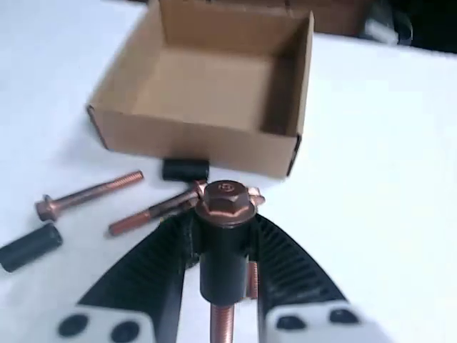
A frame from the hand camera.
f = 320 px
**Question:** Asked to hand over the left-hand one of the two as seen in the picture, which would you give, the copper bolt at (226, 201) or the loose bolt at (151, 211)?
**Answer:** The loose bolt.

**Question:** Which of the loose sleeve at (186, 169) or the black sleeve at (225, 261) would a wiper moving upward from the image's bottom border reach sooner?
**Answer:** The black sleeve.

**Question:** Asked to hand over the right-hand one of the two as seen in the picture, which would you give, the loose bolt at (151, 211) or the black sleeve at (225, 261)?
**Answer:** The black sleeve.

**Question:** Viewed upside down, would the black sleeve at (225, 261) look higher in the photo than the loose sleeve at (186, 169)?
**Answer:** Yes.

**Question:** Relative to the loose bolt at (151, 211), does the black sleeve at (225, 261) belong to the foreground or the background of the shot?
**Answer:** The foreground.

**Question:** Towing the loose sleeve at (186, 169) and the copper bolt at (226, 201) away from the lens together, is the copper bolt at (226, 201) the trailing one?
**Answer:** Yes.

